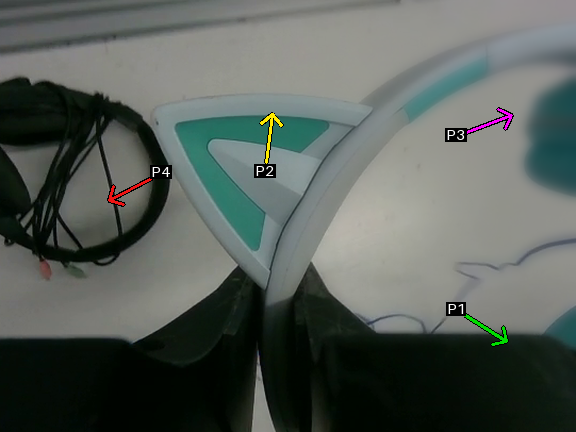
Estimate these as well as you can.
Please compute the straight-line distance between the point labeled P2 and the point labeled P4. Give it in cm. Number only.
37.4
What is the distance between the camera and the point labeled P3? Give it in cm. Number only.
54.7
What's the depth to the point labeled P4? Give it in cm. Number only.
42.7
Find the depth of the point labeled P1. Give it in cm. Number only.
3.3
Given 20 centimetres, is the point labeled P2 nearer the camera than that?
Yep.
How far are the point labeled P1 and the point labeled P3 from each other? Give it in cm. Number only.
60.2
